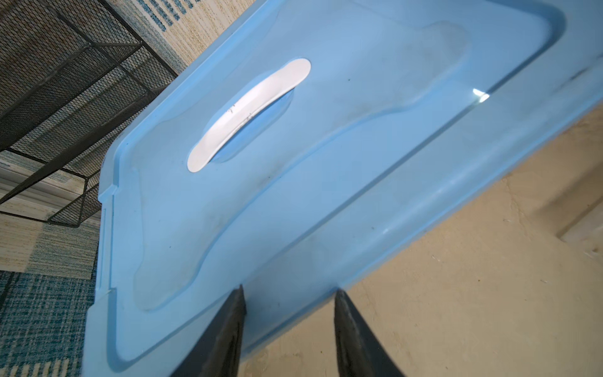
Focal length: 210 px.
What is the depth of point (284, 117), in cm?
14.8
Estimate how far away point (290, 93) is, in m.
0.155
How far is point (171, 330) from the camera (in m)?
0.119
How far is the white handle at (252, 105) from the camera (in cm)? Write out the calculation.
True span ≈ 12.4 cm
Endpoints: (187, 162), (306, 59)
Span in the image = √((306 - 187)² + (162 - 59)²) = 157 px
Depth = focal length · true span / span in the image = 210 · 12.4 / 157 = 16.6 cm
